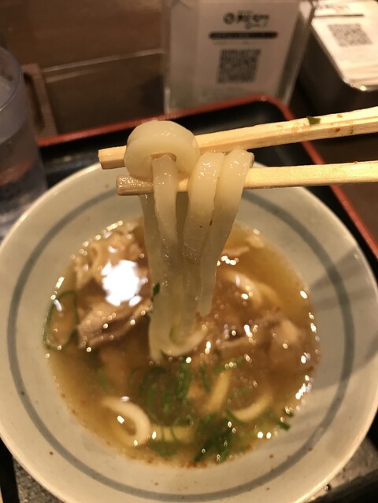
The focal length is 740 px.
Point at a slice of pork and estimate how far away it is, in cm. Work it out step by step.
Position in the image: (109, 322)
Opposite edges: (79, 336), (150, 303)
Span in the image = √((150 − 79)² + (336 − 303)²) = 78 px
Real span ≈ 3.8 cm
Depth = focal length × real span / span in the image = 740 × 3.8 / 78 = 36.1 cm
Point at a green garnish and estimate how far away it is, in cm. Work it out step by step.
Position in the image: (61, 321)
Opposite edges: (53, 348), (69, 290)
Span in the image = √((69 − 53)² + (348 − 290)²) = 60 px
Real span ≈ 2.8 cm
Depth = focal length × real span / span in the image = 740 × 2.8 / 60 = 34.5 cm
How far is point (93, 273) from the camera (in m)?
0.365
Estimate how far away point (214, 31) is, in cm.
36.8
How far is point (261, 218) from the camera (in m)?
0.372
